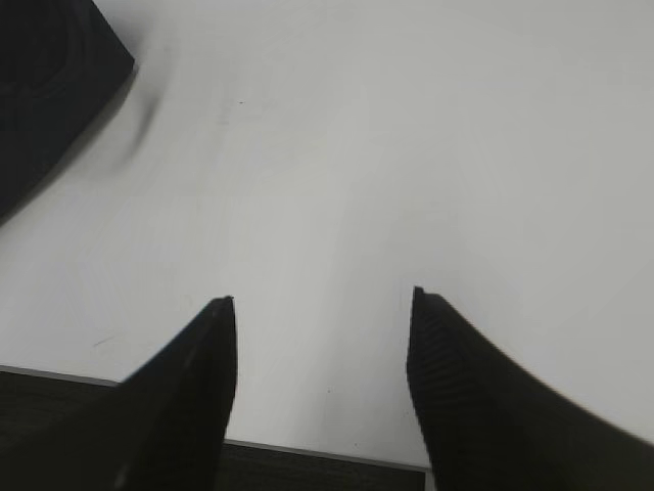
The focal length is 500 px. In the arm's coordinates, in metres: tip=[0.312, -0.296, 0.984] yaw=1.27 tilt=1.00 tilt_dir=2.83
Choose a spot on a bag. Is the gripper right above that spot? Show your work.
Bag: pixel (51, 92)
Spot straight below the gripper: (314, 467)
Gap right in the picture ~ -0.198 m
Gap up in the picture ~ 0.254 m
Picture right, in the arm's axes = (cos(yaw), sin(yaw)) = (cos(1.27), sin(1.27)) = (0.296, 0.955)
Picture up, in the arm's axes = (-sin(yaw), cos(yaw)) = (-0.955, 0.296)
Move = gap right * picture right + gap up * picture up = -0.198 * (0.296, 0.955) + 0.254 * (-0.955, 0.296) = (-0.301, -0.114) m
Goal = tip + move = (0.312, -0.296) + (-0.301, -0.114) = (0.011, -0.410) m
Length of the move = sqrt((-0.301)**2 + (-0.114)**2) = 0.322 m
Lined up (within 0.02 m)? 0.322 >= 0.02, so no
